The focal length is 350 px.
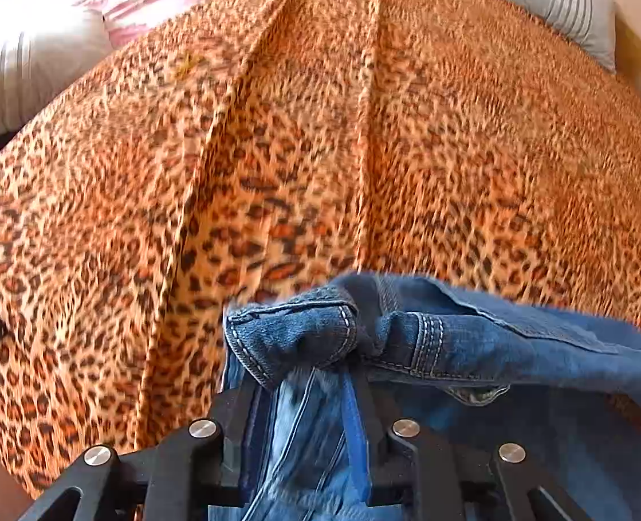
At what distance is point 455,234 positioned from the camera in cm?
35.3

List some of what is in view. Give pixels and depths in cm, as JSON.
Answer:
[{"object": "leopard-print bed", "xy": [321, 152], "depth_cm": 36.5}]

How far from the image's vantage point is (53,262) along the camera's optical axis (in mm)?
262

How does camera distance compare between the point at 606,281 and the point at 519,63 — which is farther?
the point at 519,63

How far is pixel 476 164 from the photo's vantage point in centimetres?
41.0

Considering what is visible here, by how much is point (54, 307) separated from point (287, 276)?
0.217 m

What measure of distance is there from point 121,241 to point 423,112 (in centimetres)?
39.8

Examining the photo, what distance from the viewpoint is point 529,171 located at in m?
0.430

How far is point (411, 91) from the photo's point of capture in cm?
45.1

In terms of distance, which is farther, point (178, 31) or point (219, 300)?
point (178, 31)

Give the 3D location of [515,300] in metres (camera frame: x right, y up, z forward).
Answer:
(0.208, -0.041, 0.333)

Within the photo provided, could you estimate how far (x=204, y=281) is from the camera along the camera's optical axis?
284 millimetres

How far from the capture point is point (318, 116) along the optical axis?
1.279ft

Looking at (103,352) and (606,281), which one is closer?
(103,352)

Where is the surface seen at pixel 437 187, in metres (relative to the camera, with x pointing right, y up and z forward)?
(0.132, 0.083, 0.378)

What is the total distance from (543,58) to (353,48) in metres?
0.595

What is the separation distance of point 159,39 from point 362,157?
376 mm

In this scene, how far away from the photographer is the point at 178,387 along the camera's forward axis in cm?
24.5
